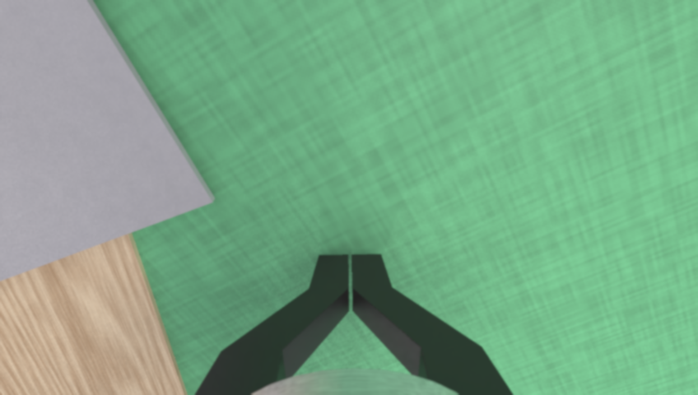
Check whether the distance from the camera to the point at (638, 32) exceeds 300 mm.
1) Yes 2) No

2

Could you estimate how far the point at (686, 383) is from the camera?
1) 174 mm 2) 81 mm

1

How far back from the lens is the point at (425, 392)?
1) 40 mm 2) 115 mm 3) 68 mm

3

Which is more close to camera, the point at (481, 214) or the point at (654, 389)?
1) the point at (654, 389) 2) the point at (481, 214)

2

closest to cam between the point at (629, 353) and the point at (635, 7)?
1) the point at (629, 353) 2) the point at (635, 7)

2

